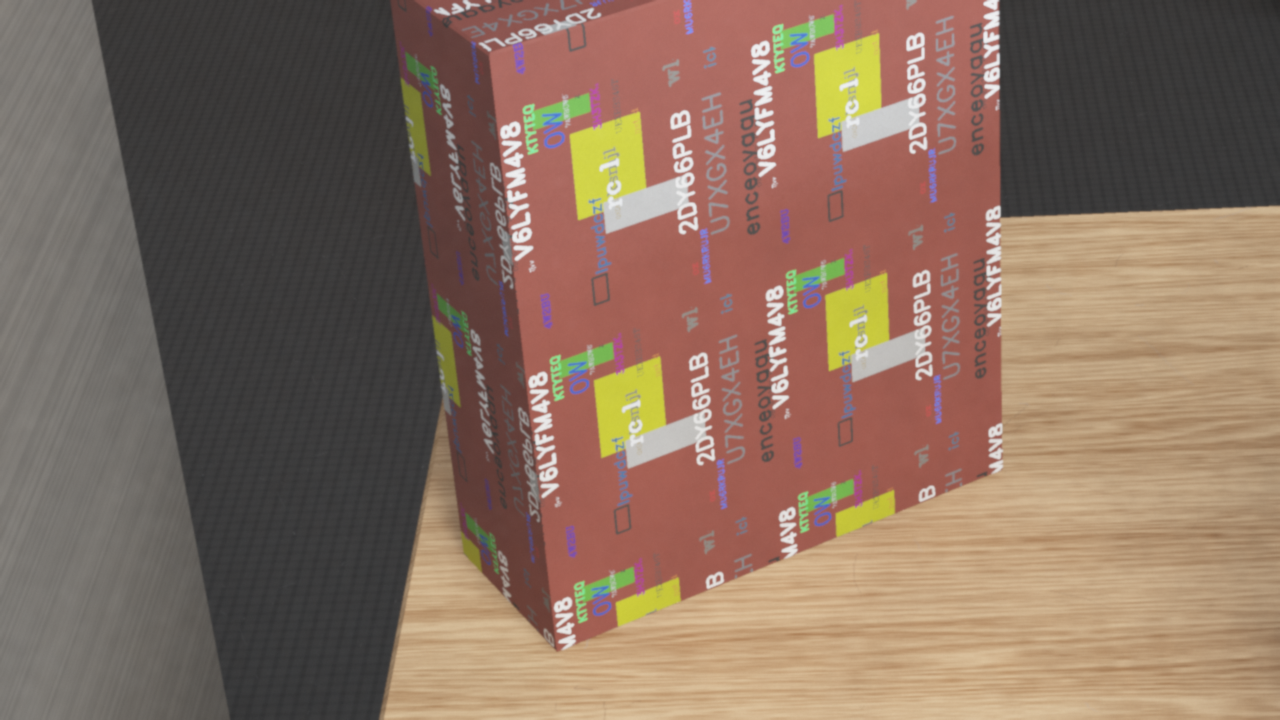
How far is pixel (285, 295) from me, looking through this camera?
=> 247.8 centimetres
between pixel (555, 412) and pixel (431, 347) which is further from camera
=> pixel (431, 347)
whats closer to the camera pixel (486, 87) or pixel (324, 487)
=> pixel (486, 87)
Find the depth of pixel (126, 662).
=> 109.6 centimetres
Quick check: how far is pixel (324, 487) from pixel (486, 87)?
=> 145.5 centimetres
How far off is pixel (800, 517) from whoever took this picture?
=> 91.3 centimetres
